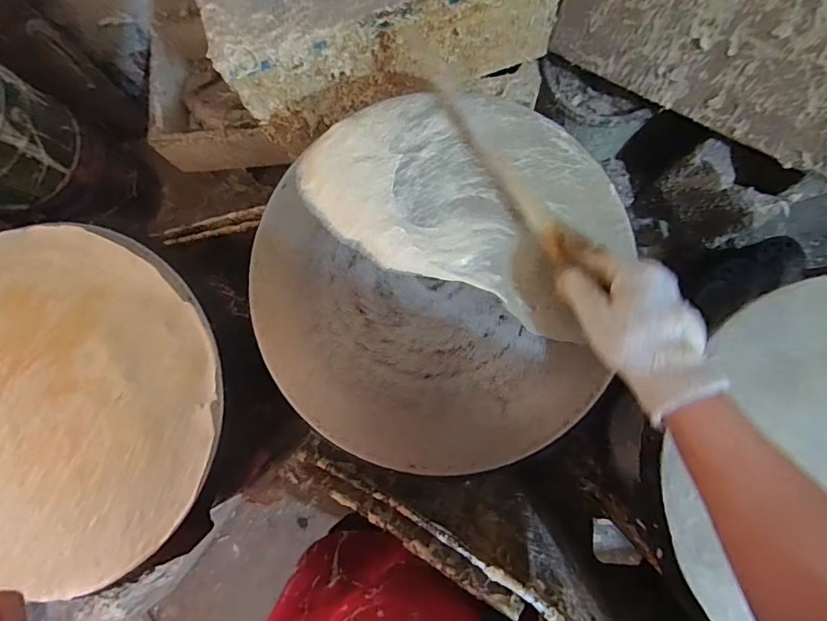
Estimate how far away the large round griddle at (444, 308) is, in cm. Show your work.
Endpoints: (252, 250), (636, 250)
Physical span ≈ 37.9 cm
Apparent span = 636 - 252 = 384 px
Focal length ≈ 470 px
Depth = focal length · physical span / apparent span = 470 · 37.9 / 384 = 46.4 cm
